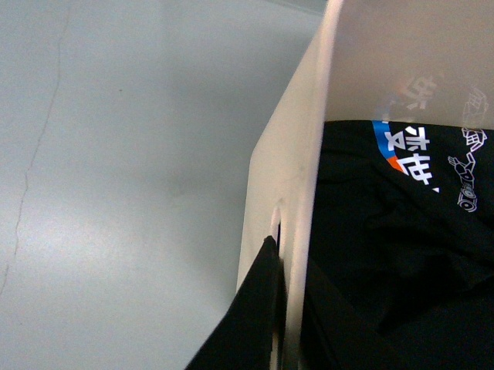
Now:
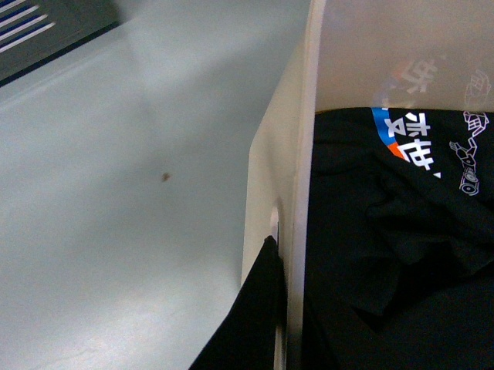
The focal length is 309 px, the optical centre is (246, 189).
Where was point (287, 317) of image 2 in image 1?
on the gripper
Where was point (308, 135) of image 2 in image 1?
moved
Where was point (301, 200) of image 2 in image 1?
moved
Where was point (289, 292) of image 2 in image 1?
on the gripper
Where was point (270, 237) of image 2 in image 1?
on the gripper
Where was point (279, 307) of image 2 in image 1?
on the gripper
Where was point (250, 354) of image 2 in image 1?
on the gripper
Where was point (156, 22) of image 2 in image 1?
out of view
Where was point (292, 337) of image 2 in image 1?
on the gripper
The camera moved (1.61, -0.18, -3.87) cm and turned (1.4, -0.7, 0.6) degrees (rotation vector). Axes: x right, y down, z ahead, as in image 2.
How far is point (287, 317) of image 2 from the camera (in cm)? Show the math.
Same point in image 1: it moves with the camera, so can't triangulate
Depth by eye ≈ 7.1 cm
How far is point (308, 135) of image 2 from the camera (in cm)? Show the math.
Same point in image 1: it moved, so can't triangulate
Depth by eye ≈ 7.2 cm
